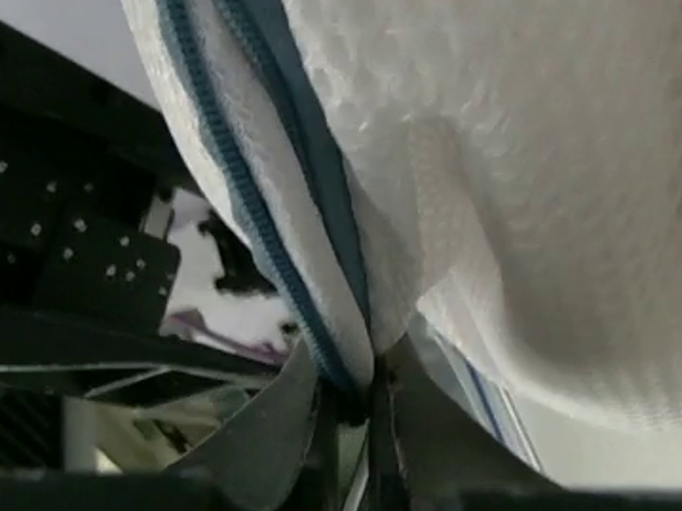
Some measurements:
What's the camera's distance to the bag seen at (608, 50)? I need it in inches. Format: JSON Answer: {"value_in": 3.4}
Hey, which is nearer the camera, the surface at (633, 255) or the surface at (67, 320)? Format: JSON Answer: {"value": "surface at (633, 255)"}
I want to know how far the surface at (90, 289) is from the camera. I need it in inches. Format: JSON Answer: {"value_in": 10.1}
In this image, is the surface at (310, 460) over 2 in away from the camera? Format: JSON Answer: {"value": true}
